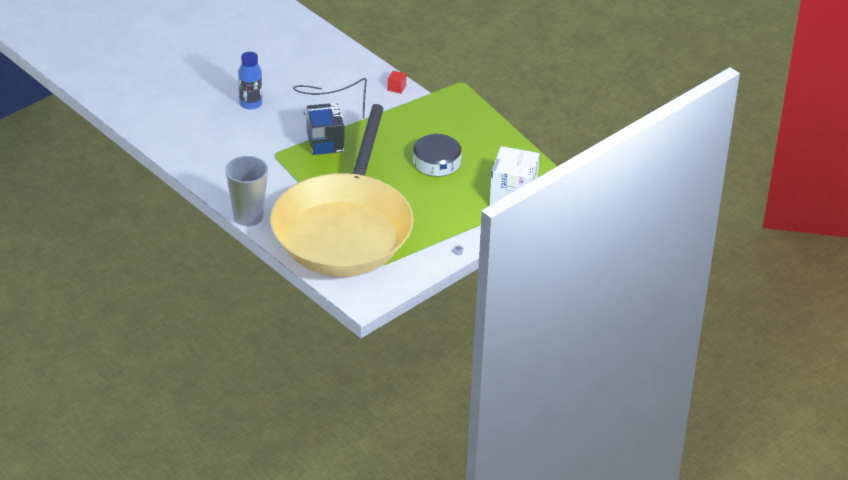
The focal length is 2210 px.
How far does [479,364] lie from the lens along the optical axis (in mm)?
3330

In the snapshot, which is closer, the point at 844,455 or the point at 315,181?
the point at 315,181

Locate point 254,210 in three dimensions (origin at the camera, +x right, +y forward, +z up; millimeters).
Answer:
(-286, 3731, 50)

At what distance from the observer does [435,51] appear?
546.6cm

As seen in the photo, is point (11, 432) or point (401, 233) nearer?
point (401, 233)

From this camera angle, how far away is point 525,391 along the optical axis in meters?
3.458

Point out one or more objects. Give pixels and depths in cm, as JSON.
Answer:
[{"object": "cup", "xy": [247, 188], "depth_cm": 368.9}]

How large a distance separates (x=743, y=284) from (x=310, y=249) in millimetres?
1449

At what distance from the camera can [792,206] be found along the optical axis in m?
4.933

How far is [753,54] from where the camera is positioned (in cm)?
549.3

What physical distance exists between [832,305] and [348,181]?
4.762 ft

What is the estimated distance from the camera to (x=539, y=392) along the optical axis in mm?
3491

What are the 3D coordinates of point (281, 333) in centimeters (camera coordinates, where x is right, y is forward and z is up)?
(-30.2, 468.6, -19.8)

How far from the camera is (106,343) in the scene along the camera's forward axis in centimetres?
464.8

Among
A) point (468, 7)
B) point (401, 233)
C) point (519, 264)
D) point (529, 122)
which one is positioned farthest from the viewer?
point (468, 7)

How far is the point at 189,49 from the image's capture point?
4.133 meters

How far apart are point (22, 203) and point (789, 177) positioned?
171.9cm

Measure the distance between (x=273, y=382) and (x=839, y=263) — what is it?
1.302 meters
